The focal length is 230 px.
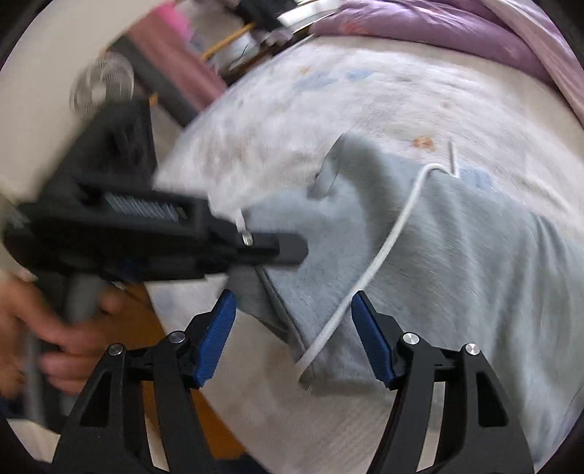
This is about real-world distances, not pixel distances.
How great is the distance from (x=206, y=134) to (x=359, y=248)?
457 mm

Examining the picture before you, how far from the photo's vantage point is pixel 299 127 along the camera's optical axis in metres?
0.32

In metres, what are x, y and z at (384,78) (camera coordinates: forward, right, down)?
(0.307, 0.168, -0.289)

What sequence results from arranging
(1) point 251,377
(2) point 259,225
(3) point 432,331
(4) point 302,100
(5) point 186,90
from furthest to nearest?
(5) point 186,90, (4) point 302,100, (1) point 251,377, (2) point 259,225, (3) point 432,331

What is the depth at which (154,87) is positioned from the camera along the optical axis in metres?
0.73

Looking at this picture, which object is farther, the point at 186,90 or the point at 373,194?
the point at 186,90

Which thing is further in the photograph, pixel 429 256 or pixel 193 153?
pixel 193 153

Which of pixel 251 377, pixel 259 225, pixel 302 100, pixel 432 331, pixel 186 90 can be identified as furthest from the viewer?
pixel 186 90

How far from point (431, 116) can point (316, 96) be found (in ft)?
0.68

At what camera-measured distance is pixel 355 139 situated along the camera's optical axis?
0.543ft

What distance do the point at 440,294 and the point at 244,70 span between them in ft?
4.83

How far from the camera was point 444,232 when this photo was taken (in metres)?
0.13

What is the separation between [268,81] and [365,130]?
0.34 m

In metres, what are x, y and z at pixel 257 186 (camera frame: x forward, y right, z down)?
(0.302, -0.047, -0.070)

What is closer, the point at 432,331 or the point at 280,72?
the point at 432,331

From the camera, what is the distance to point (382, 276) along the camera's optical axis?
0.14 m

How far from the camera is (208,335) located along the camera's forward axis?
83 mm

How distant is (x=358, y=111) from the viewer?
0.963 ft

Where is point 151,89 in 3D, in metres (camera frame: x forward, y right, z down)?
(0.729, -0.660, -0.695)

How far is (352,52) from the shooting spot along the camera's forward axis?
383mm

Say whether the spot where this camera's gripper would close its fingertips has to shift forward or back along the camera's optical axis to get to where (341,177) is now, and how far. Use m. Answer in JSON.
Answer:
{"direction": "forward", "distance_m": 0.043}

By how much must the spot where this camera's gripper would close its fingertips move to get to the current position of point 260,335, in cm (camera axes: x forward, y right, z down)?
(9.3, -3.5, 6.8)

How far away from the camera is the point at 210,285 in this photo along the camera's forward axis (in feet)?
0.87

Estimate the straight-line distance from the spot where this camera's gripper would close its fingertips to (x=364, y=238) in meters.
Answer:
0.06

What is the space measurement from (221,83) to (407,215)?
48.78 inches

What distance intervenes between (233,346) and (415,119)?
37.6 cm

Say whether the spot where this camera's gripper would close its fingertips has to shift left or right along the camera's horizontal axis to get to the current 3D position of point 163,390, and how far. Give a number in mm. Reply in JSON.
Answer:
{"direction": "left", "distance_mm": 41}
